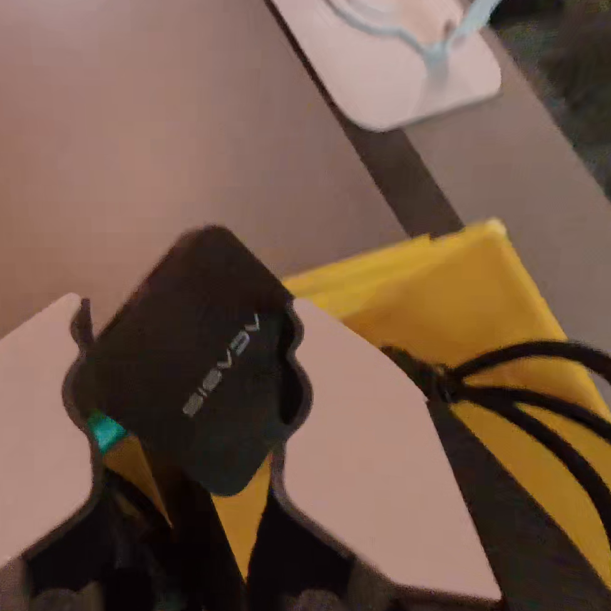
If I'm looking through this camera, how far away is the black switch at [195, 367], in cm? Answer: 12.4
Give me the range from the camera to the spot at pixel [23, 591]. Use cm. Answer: 5.6
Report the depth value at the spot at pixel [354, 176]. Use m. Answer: 0.346
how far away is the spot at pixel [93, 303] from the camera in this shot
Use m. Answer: 0.235
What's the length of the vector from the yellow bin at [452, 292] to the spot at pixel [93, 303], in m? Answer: 0.166
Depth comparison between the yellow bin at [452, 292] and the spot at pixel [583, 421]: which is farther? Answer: yellow bin at [452, 292]
